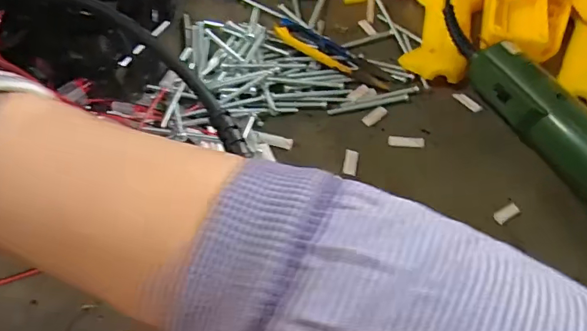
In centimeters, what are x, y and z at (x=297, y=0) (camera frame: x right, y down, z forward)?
(0.4, -14.5, 39.7)

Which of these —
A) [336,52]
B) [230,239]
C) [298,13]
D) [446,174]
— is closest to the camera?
[230,239]

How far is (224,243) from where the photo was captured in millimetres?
131

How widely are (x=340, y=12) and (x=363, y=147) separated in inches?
5.60

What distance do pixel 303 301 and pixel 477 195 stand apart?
216 millimetres

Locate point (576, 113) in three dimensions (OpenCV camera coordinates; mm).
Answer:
(182, -33, 290)

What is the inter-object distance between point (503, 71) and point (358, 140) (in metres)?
0.109

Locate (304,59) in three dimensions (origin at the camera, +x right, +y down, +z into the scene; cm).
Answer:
(0.9, -8.3, 35.4)

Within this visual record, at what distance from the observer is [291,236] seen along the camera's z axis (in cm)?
13.0

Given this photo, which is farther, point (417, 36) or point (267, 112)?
point (417, 36)

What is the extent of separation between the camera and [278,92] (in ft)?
1.088

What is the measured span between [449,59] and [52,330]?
313 mm

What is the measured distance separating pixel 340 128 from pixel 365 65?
61 millimetres

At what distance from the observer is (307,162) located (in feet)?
1.015

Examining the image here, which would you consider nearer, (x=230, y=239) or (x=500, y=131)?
(x=230, y=239)

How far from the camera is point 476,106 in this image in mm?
336

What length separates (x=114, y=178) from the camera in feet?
0.472

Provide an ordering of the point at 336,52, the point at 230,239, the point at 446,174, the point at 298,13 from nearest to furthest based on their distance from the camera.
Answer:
the point at 230,239, the point at 446,174, the point at 336,52, the point at 298,13

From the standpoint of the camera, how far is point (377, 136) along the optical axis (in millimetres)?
322

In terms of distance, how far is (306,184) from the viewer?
5.65 inches

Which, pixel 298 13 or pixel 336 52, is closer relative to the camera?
pixel 336 52

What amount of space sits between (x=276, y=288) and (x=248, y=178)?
0.117 feet

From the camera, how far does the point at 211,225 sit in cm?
13.3
